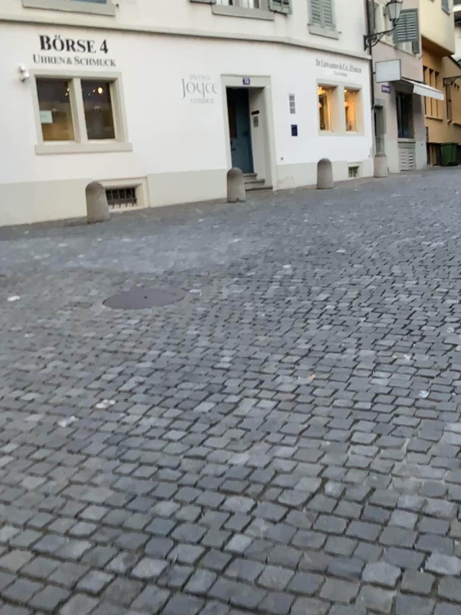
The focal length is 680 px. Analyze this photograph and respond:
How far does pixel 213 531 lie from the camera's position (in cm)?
248

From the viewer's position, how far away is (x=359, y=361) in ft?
13.2

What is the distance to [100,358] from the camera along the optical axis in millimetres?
4621

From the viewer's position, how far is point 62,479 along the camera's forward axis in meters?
2.97

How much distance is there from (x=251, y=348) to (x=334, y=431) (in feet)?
4.66

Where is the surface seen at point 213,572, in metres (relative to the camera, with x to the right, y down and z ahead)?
(-0.06, 0.85, 2.26)

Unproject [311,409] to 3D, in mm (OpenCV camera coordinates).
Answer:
(404, 504, 3423)

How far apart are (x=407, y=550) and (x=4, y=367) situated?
317cm

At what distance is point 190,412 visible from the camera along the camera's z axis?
355cm

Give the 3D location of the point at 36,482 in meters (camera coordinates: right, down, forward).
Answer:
(-0.82, 0.75, 2.97)

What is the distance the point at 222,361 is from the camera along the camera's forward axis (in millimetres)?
4304

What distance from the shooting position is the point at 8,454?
327 cm

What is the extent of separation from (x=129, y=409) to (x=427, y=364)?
5.44 ft

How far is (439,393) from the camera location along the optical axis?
344 cm

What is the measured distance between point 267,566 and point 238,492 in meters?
0.48

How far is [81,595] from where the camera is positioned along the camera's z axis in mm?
2223
